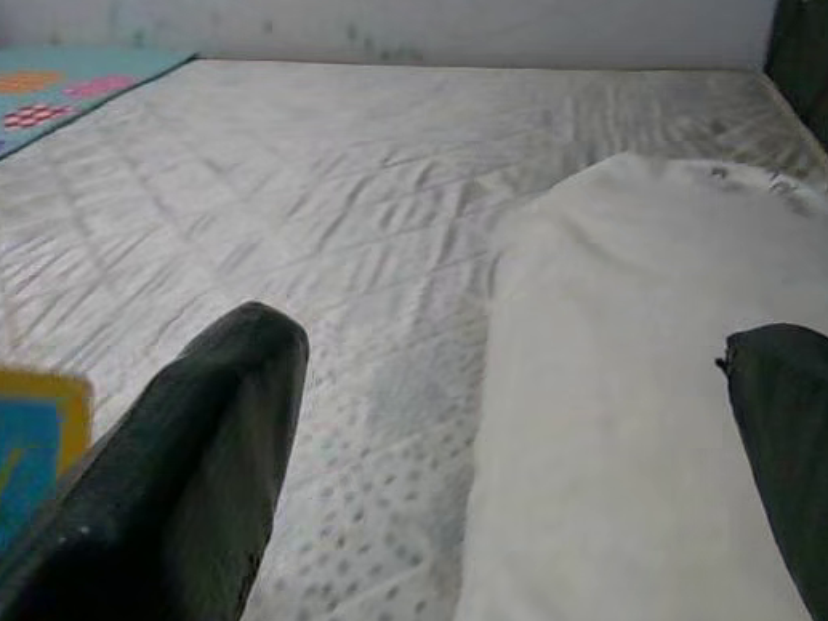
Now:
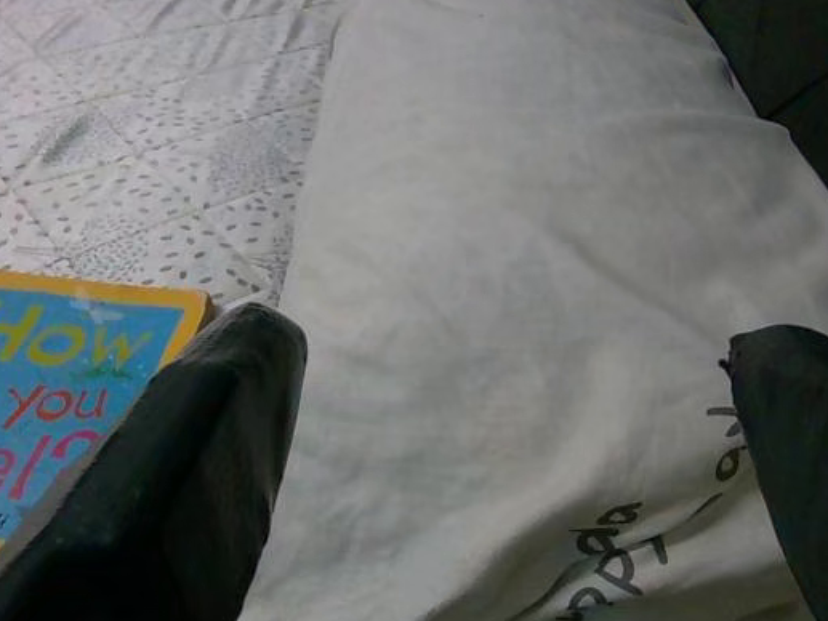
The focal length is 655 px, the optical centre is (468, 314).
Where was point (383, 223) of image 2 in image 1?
[581, 570]
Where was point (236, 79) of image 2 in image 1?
[394, 300]
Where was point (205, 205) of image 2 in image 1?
[365, 452]
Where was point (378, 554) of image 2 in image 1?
out of view
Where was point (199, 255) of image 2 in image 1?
[358, 516]
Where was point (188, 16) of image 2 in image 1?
[350, 234]
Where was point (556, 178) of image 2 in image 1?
hidden
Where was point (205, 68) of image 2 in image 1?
[365, 289]
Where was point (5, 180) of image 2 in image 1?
hidden
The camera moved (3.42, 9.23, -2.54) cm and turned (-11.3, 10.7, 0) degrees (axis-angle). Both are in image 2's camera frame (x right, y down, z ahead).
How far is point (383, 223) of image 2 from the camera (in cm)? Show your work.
Same point in image 1: (581, 570)
Lens distortion: small
With the camera's turn undone = (581, 570) rotated by (11.3, -10.7, 0) degrees = (454, 427)
Disparity in y = 427 - 223 = 204 px
Pixels from centre = 427 - 314 = 113 px
Depth = (focal length * move down - pixels from centre * move ahead) / disparity = (655 * 9.23 - 113 * (-2.54)) / 204 = (6045.65 - (-287.02)) / 204 = 6332.67 / 204 = 31.0 cm
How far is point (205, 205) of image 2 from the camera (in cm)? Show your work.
Same point in image 1: (365, 452)
Lens distortion: small
With the camera's turn undone = (365, 452) rotated by (11.3, -10.7, 0) degrees = (238, 324)
Disparity in y = 324 - 205 = 119 px
Pixels from centre = 324 - 314 = 10 px
Depth = (focal length * move down - pixels from centre * move ahead) / disparity = (655 * 9.23 - 10 * (-2.54)) / 119 = (6045.65 - (-25.4)) / 119 = 6071.05 / 119 = 51.0 cm
